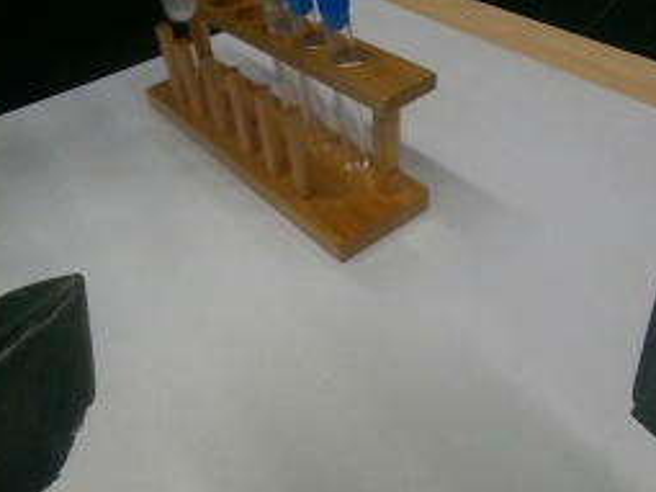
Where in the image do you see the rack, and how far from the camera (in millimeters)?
[297, 132], 296 millimeters

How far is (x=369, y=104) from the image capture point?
0.892 ft

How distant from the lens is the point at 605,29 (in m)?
1.413

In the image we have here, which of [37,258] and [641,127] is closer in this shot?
[37,258]

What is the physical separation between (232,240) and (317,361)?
0.328ft

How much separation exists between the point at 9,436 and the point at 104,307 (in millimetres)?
242

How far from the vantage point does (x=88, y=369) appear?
85mm

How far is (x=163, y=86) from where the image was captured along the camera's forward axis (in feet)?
1.443

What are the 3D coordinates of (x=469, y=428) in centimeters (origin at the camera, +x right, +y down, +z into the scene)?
(5.8, 7.6, 23.2)

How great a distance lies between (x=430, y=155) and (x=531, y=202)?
7.3 centimetres

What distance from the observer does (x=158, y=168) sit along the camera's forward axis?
381 millimetres

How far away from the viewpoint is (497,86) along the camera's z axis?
42.7 cm

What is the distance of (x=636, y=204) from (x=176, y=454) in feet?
0.915

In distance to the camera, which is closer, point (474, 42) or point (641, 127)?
point (641, 127)

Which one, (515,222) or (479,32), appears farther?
(479,32)

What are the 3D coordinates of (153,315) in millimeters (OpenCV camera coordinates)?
(-91, 36, 287)

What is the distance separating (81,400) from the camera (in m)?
0.082

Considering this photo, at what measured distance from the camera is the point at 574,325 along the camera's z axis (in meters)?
0.266
